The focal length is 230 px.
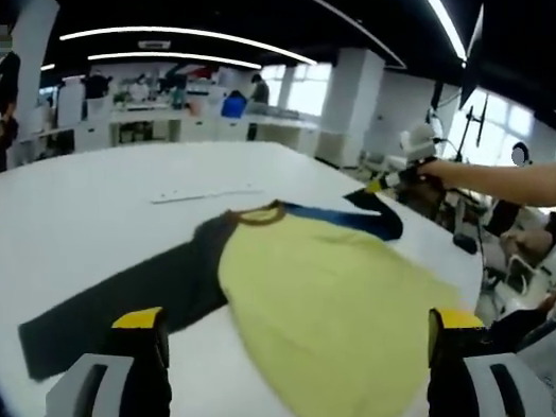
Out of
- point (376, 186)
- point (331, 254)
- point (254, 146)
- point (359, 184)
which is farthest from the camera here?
point (254, 146)

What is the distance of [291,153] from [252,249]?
823mm

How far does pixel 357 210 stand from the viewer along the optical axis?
585mm

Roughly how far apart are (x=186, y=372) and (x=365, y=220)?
0.505m

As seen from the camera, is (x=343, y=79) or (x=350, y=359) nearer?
(x=350, y=359)

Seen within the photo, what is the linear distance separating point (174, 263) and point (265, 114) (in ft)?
14.014

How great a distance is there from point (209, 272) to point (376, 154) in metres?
3.507

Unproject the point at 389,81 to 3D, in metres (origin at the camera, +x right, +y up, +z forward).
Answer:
(2.415, 2.885, 3.993)

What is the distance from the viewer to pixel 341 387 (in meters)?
0.168

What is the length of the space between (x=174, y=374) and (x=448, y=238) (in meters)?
0.723

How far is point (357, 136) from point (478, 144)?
2.979 metres

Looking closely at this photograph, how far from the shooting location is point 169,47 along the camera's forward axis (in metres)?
4.335

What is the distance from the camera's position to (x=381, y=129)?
4.358 metres

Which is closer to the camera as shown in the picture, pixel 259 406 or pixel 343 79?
pixel 259 406

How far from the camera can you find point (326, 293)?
0.295 metres

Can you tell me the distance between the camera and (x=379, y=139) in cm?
442.9

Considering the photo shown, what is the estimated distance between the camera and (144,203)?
0.435 meters

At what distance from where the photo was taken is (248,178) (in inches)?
25.98

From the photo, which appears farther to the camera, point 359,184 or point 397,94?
point 397,94

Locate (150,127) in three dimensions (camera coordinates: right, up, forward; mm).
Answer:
(-2738, 1713, 4019)

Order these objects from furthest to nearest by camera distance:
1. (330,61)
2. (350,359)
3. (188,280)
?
(330,61) → (188,280) → (350,359)

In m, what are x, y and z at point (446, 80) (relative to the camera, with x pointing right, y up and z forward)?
(3.271, 2.648, 3.013)

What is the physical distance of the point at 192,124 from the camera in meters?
2.116
